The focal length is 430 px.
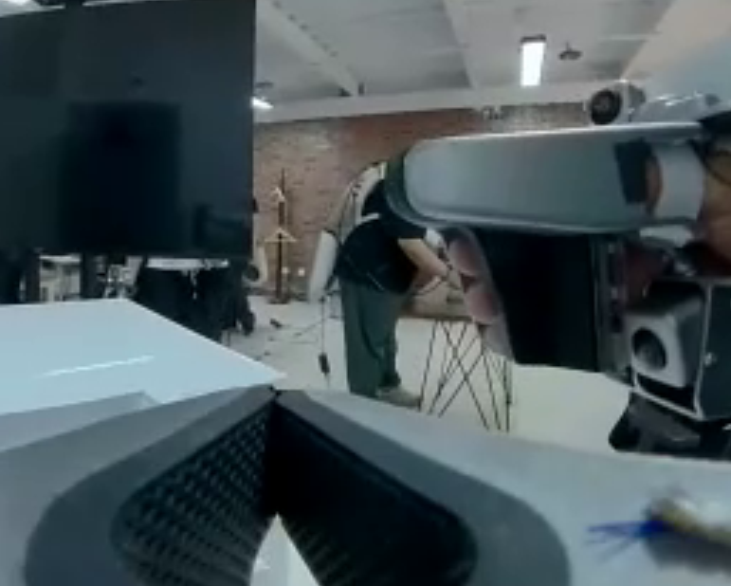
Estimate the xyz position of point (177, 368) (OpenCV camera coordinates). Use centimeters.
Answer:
(-13.0, 5.8, 29.4)

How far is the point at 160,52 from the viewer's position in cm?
92.7

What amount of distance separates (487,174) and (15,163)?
1.34m

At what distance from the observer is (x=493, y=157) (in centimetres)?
11.9

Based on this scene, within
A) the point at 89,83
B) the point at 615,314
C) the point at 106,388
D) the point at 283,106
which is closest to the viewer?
the point at 615,314

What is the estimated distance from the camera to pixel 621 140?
0.375 ft

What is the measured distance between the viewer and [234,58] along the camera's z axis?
957mm

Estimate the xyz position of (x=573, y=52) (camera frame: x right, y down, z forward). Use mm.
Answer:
(1957, -2058, 3312)

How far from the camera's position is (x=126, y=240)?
3.383 feet

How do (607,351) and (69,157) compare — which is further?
(69,157)

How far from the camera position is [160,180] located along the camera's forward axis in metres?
1.01

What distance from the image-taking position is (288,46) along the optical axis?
3497mm

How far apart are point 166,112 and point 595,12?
3.94 metres

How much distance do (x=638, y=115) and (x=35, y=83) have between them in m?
1.37

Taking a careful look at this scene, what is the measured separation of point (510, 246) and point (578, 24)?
449.9cm

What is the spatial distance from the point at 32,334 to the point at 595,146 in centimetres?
41.0

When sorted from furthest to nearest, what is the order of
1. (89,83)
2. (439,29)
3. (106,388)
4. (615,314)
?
1. (439,29)
2. (89,83)
3. (106,388)
4. (615,314)

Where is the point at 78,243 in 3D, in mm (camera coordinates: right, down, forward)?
(-776, -100, 1018)

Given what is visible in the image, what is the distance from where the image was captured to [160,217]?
3.375 ft

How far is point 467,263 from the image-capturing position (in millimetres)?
164

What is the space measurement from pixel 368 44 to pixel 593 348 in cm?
456.8

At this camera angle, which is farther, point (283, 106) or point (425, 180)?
point (283, 106)
